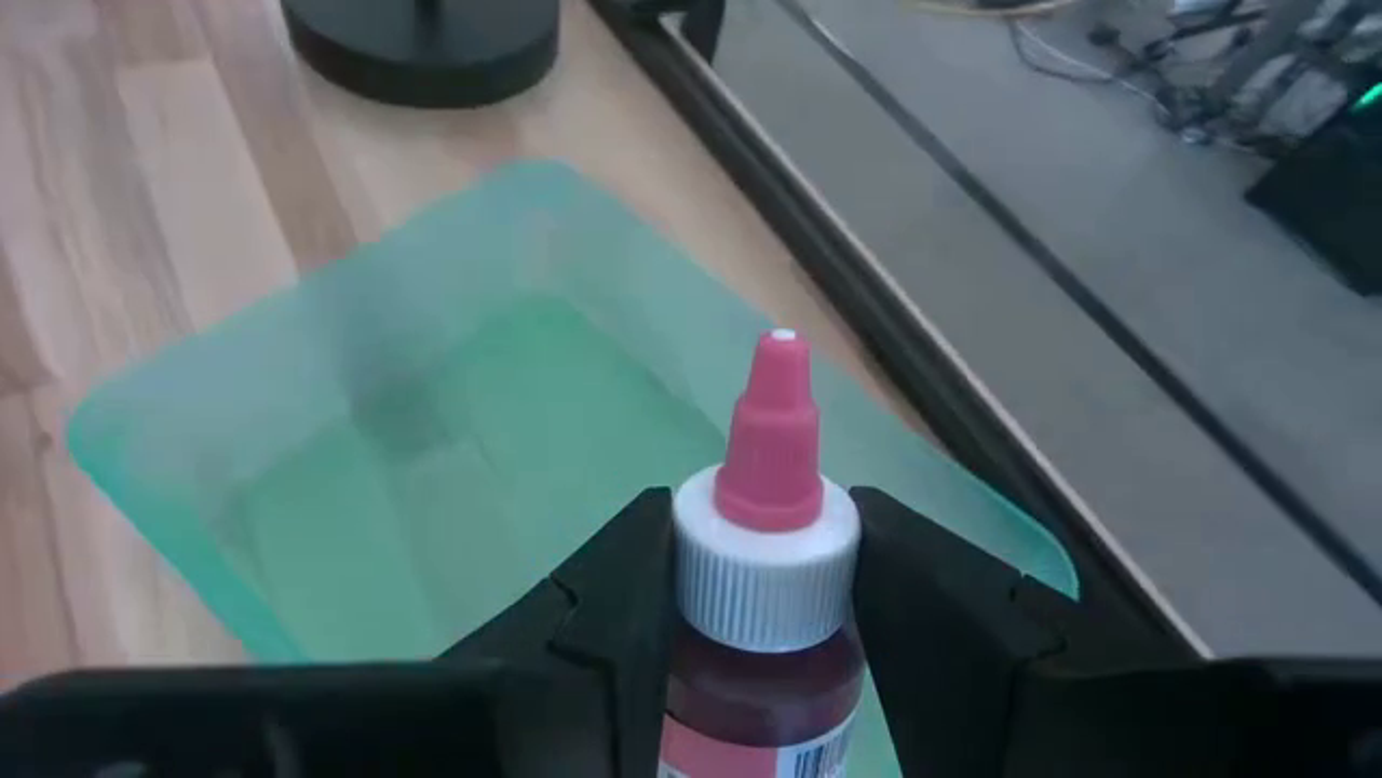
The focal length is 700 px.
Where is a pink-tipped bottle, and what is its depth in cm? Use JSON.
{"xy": [765, 681], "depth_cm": 9.0}
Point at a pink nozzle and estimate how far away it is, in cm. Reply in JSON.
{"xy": [769, 474], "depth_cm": 8.8}
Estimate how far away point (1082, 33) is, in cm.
252.9
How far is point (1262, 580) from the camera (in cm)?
134.5
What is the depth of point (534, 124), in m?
0.392
